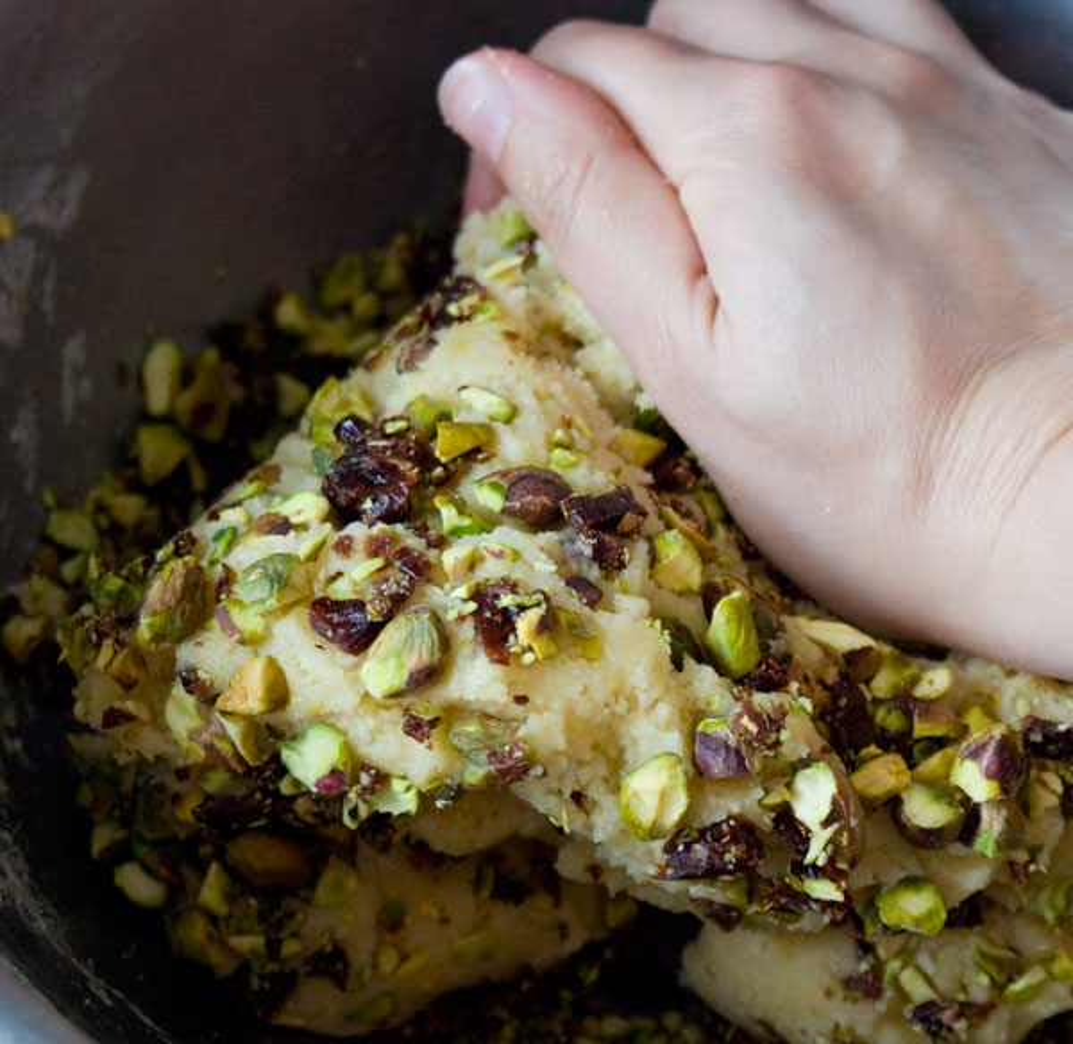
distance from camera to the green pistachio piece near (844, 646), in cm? 25.7cm
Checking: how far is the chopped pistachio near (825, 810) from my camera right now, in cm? 23.5cm
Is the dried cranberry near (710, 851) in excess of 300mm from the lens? no
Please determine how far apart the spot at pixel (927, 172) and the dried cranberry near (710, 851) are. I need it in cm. 10.4cm
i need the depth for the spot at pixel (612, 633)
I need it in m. 0.235m
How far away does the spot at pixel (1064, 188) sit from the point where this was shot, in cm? 27.9cm
